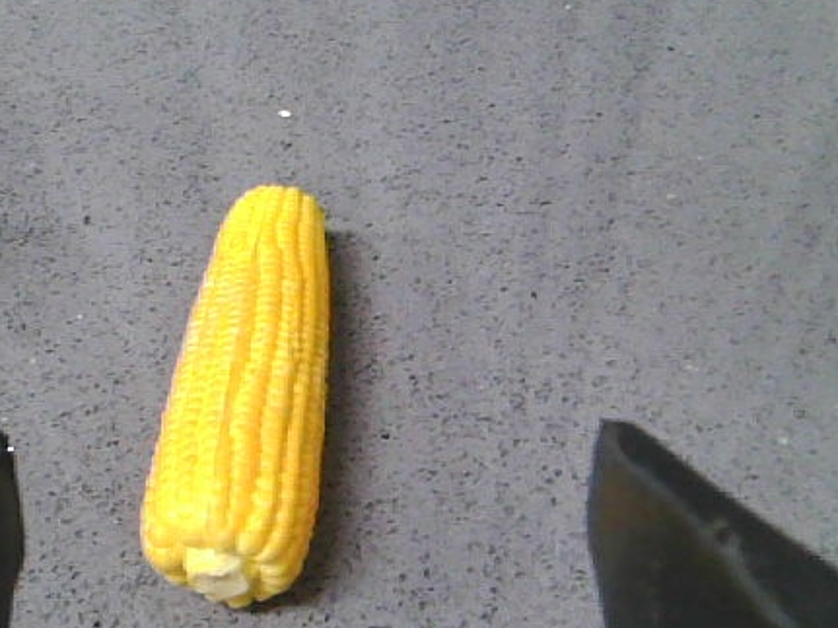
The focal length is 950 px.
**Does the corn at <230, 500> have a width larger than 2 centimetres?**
yep

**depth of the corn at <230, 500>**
Somewhere near 26.7 centimetres.

